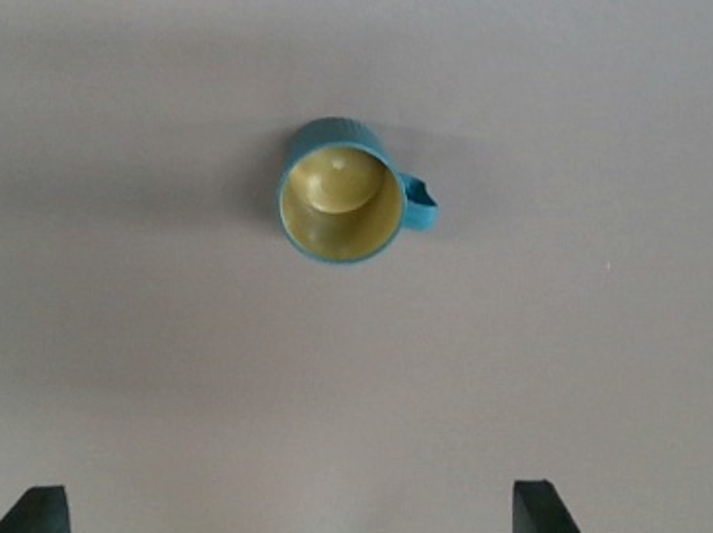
Find the gripper displacement, left-right and up-down in the camera view, that aligns it with the cup.
A. 16 mm to the right, 30 mm down B. 16 mm to the right, 30 mm up
Answer: B
how far do the fingers have to go forward to get to the cup
A. 208 mm B. 408 mm C. 801 mm D. 1570 mm
Answer: B
